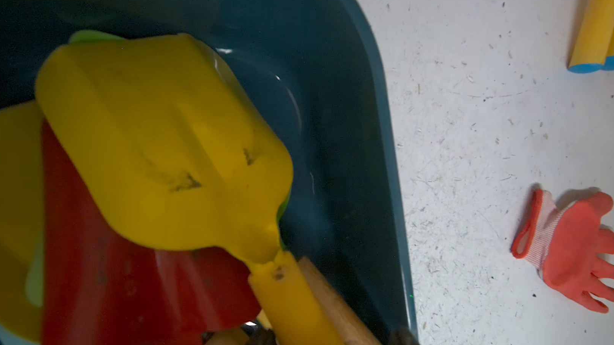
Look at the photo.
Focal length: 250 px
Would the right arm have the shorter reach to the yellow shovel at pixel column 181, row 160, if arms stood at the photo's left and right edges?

no

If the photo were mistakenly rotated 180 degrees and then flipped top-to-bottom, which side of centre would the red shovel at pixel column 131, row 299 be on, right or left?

right

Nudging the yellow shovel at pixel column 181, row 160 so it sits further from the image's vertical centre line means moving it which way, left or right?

left

